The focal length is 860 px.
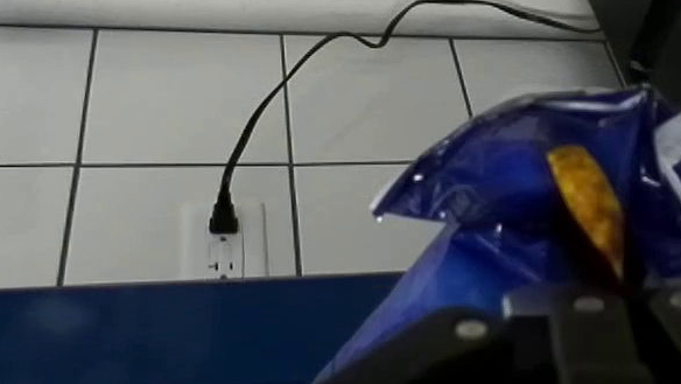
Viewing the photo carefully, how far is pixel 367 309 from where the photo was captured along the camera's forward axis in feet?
1.175

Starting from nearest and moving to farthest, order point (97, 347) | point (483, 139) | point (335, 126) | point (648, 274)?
point (648, 274)
point (483, 139)
point (97, 347)
point (335, 126)

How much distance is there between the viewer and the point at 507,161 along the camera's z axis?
15.9 cm

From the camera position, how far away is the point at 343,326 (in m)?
0.353

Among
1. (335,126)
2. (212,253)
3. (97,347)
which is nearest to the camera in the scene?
(97,347)

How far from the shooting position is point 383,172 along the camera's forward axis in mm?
864

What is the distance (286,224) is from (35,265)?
0.711ft

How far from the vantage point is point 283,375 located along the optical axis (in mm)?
337

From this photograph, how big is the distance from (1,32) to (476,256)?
2.895 ft

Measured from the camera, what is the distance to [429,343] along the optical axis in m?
0.116

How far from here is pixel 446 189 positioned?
16.3cm

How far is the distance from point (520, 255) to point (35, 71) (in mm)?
835

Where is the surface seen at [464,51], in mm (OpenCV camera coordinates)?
(145, -163, 983)

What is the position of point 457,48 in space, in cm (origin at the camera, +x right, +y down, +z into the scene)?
(13.7, -16.7, 98.4)

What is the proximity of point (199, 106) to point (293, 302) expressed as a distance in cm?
56.8

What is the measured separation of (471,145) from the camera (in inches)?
6.42

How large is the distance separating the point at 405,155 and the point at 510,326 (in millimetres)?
758

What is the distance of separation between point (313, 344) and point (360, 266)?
444 mm

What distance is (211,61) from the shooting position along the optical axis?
0.935 m

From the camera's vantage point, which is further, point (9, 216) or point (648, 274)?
point (9, 216)

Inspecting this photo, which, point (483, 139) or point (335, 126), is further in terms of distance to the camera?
point (335, 126)

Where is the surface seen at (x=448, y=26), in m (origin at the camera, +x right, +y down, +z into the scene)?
(0.126, -0.192, 0.979)

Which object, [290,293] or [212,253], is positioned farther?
[212,253]
